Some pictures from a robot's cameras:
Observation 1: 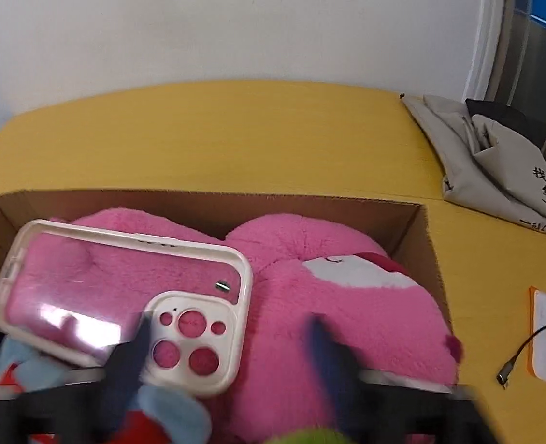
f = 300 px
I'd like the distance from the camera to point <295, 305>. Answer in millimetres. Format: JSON {"answer_mm": 140}
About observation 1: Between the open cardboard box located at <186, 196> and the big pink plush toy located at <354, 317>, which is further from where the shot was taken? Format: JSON {"answer": "open cardboard box"}
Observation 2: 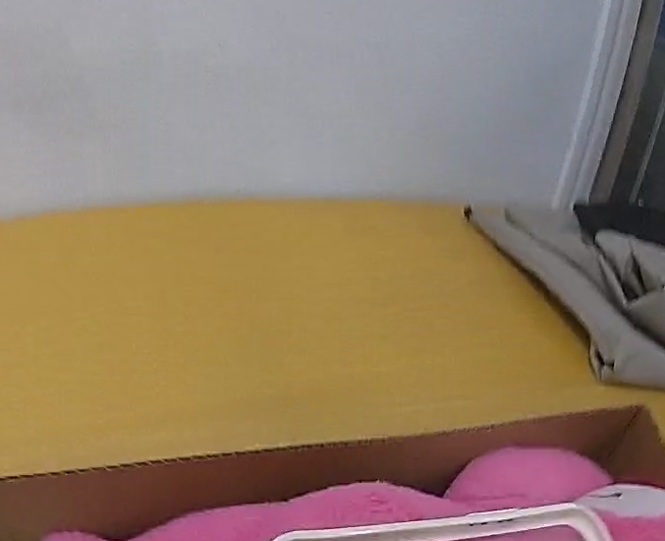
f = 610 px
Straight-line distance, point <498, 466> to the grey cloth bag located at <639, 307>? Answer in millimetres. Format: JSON {"answer_mm": 365}
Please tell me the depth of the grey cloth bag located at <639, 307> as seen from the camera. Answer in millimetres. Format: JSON {"answer_mm": 568}
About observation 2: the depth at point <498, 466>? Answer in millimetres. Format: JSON {"answer_mm": 293}
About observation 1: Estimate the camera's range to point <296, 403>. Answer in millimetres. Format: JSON {"answer_mm": 105}
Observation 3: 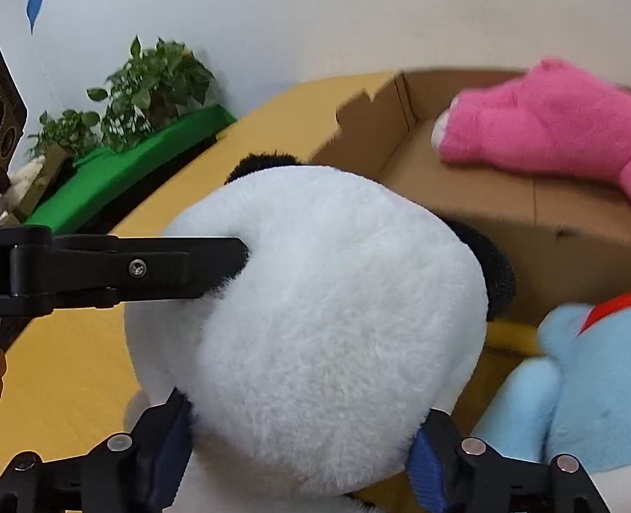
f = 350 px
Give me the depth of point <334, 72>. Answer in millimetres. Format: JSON {"answer_mm": 904}
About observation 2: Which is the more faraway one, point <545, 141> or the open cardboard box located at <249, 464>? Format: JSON {"answer": "point <545, 141>"}
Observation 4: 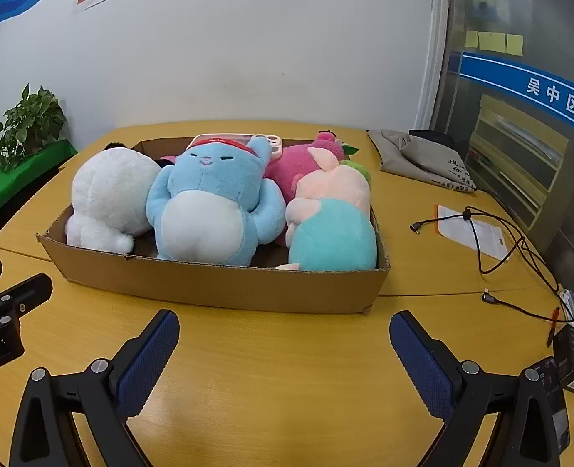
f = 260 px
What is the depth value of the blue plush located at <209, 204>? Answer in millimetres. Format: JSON {"answer_mm": 264}
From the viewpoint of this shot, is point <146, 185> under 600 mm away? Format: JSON {"answer": true}
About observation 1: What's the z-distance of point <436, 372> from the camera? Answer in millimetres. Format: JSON {"answer_mm": 101}
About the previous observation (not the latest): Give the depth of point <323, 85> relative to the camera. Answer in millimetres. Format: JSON {"answer_mm": 841}
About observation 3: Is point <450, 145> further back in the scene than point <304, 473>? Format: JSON {"answer": true}
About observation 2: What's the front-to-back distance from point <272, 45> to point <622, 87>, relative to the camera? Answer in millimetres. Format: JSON {"answer_mm": 200}
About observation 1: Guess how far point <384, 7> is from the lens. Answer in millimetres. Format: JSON {"answer_mm": 481}
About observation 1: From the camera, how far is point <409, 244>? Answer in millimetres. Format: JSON {"answer_mm": 226}
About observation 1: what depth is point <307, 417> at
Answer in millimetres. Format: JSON {"answer_mm": 100}
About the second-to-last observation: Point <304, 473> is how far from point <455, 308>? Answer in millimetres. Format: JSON {"answer_mm": 68}
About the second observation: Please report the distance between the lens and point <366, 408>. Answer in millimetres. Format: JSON {"answer_mm": 433}
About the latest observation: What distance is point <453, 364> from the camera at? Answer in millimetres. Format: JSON {"answer_mm": 64}
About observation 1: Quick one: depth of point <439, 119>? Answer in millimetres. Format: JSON {"answer_mm": 470}
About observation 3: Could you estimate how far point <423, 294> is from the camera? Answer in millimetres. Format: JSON {"answer_mm": 97}
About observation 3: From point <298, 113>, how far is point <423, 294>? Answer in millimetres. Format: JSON {"answer_mm": 642}
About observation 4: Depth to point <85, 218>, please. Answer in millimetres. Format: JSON {"answer_mm": 248}
